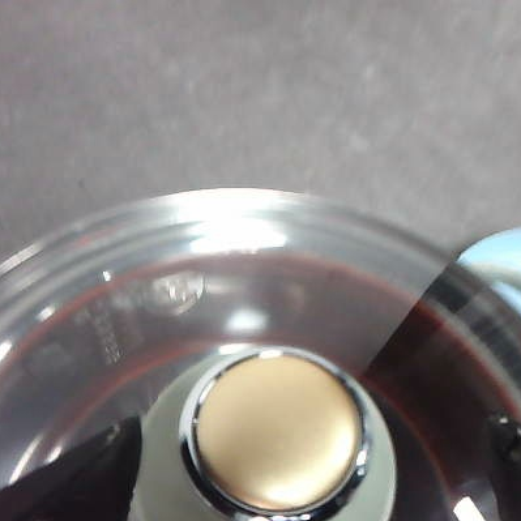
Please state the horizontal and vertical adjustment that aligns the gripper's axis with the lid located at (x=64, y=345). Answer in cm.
Left 9.9 cm; down 2.2 cm
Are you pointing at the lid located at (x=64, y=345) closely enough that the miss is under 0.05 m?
No
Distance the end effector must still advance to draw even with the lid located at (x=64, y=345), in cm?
10.1 cm
